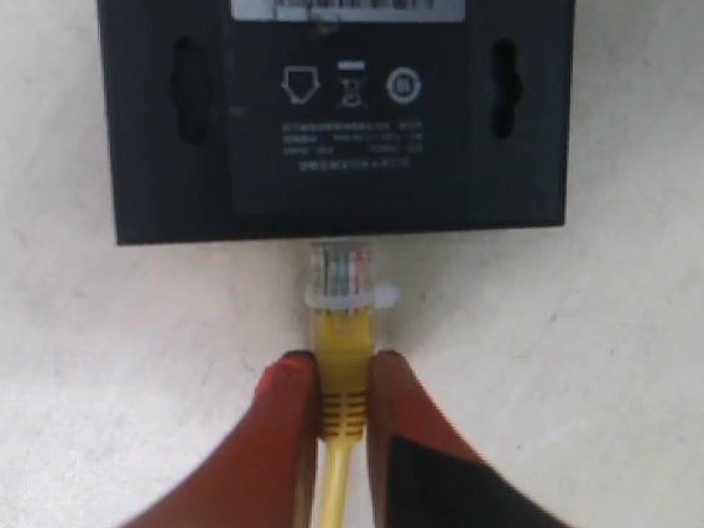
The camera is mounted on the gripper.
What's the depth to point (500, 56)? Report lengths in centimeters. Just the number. 10.6
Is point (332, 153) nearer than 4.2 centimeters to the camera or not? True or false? False.
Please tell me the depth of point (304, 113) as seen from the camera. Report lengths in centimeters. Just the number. 10.2
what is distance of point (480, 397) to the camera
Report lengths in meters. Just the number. 0.153
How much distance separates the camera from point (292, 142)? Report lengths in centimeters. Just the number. 10.2
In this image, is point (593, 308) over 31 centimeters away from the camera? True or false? False.
